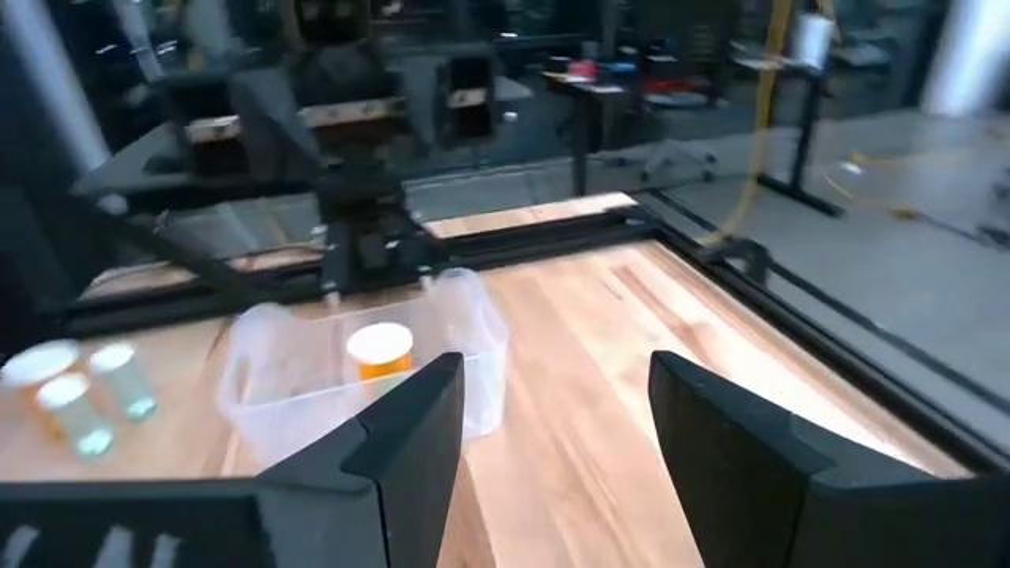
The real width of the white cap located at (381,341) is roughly 1.8in.
